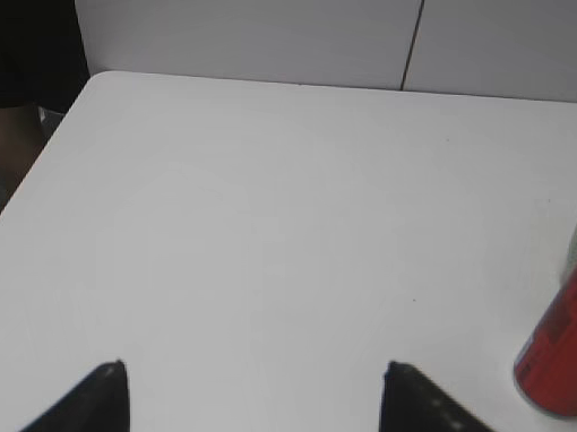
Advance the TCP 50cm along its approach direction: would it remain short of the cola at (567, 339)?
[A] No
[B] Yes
[A] No
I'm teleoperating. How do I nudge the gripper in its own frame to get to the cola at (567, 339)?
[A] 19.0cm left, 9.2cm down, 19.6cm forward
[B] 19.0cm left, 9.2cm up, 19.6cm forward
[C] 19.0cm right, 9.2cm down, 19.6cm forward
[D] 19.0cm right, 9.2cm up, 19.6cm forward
[C] 19.0cm right, 9.2cm down, 19.6cm forward
